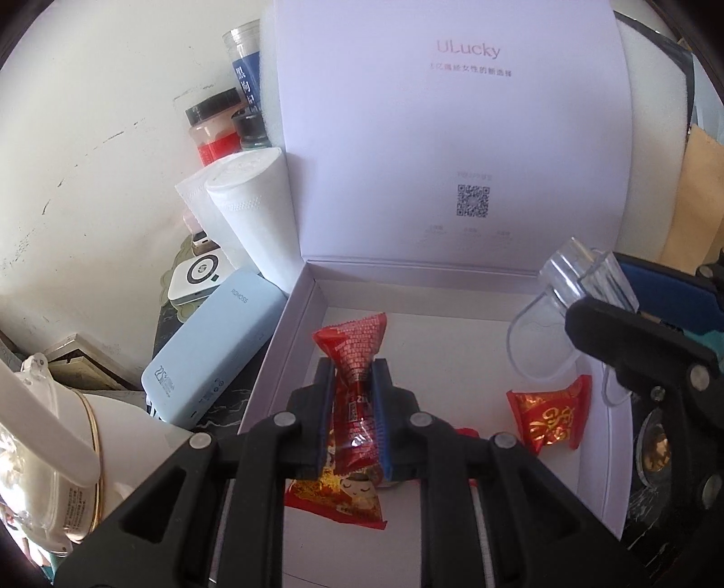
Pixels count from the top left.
The surface at x=464, y=159 appears at a camera distance of 13.0 centimetres.
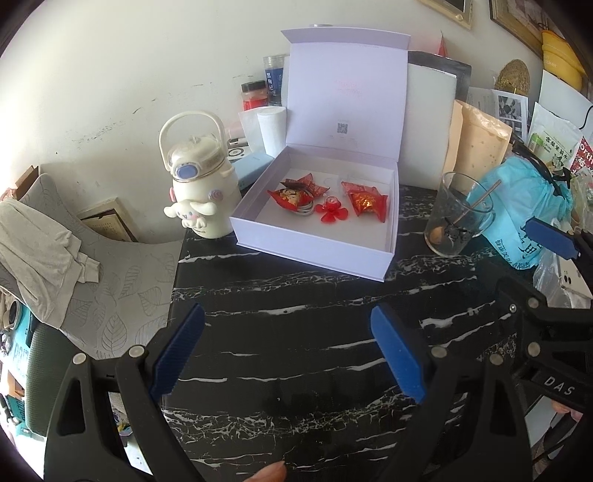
The surface at x=214, y=157 appears at a camera distance of 26.7 centimetres.
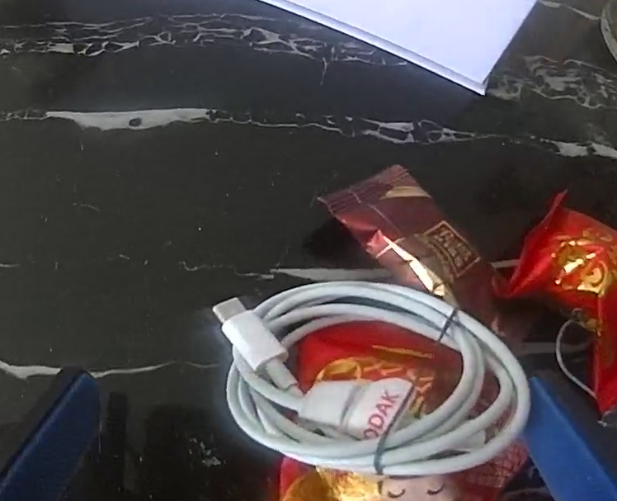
The surface at x=269, y=436 appears at a camera distance of 11.2 centimetres.
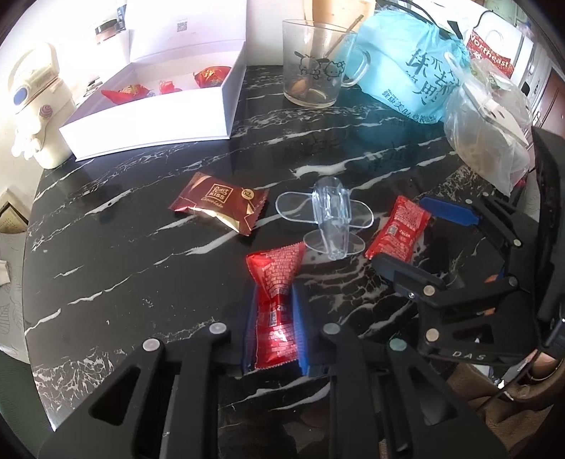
The surface at x=449, y=233 appears at a camera distance of 16.7 centimetres.
